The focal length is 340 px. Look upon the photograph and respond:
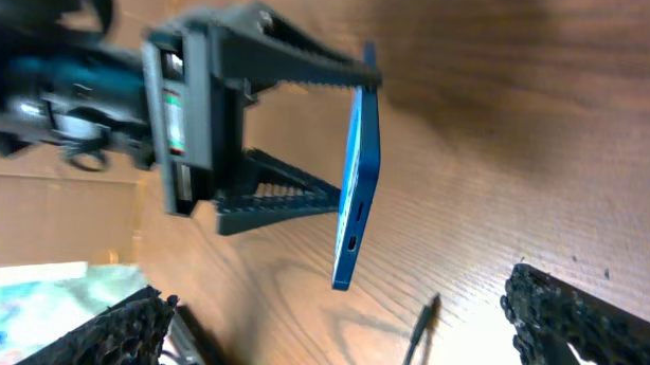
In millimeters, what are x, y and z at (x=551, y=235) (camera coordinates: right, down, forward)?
(136, 32, 207)

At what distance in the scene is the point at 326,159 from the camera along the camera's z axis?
0.36 meters

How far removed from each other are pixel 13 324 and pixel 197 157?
0.92m

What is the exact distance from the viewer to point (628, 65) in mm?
187

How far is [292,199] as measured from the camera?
0.21m

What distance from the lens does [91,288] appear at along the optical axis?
33.13 inches

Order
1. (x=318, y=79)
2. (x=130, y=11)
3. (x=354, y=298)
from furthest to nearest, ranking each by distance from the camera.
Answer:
(x=130, y=11) → (x=354, y=298) → (x=318, y=79)

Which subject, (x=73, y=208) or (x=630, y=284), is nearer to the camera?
(x=630, y=284)

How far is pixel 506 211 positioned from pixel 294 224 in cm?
22.6

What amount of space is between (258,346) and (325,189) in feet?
0.98

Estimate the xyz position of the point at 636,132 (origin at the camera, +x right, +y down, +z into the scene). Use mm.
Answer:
(165, -26, 182)

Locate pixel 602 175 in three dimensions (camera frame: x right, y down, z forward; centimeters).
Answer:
(15.5, -0.4, 19.1)

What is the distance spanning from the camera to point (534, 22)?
22.3 cm

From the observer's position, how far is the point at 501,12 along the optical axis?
239 mm

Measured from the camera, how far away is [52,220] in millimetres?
753

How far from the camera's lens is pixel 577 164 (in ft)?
0.66

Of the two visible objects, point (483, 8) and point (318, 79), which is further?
point (483, 8)

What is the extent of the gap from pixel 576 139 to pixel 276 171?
182 mm

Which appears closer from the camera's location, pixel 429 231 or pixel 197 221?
pixel 429 231

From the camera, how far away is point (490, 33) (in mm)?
243

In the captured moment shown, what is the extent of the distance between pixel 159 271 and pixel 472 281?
0.66 m

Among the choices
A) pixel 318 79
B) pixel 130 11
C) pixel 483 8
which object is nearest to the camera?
pixel 318 79

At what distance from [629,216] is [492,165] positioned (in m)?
0.08
